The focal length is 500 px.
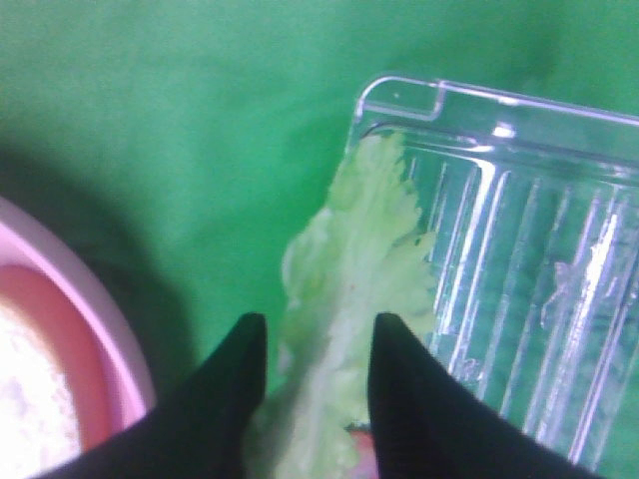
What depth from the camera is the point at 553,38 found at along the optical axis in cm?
16.8

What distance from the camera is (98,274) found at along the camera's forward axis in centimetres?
17.6

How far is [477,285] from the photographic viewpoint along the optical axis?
0.18 meters

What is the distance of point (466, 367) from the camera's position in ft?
0.62

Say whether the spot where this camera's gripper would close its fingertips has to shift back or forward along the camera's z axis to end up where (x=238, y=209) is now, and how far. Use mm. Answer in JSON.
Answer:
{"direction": "forward", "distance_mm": 53}

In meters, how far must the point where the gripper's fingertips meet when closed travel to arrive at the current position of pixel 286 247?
0.06

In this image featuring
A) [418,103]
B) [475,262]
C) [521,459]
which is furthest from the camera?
[475,262]

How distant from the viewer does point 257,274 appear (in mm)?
178

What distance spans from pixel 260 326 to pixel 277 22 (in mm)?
104

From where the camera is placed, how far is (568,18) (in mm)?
167

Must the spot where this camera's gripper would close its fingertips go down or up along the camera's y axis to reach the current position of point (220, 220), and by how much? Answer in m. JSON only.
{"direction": "up", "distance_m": 0.032}

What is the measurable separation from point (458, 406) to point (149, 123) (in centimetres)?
13.3

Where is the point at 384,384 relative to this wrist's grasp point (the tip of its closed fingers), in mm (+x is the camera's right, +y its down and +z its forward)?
(13, 1, -22)

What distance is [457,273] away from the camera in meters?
0.18

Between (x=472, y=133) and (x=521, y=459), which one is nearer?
(x=521, y=459)

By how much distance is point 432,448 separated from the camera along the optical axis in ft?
0.22

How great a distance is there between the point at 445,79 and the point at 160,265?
0.12 metres

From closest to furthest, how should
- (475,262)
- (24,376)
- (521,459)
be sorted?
1. (521,459)
2. (24,376)
3. (475,262)

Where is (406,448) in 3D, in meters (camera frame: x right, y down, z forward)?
(0.014, 0.037, 0.082)

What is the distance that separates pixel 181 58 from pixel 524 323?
153mm

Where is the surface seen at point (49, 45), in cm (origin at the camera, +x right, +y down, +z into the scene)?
(-8.7, -5.6, 16.2)

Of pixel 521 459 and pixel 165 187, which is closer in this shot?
pixel 521 459

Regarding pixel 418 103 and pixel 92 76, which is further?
pixel 92 76

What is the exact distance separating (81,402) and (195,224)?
0.220ft

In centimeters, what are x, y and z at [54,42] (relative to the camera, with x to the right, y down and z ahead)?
(-8.5, -5.7, 16.1)

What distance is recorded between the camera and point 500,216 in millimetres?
179

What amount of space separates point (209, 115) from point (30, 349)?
0.303 feet
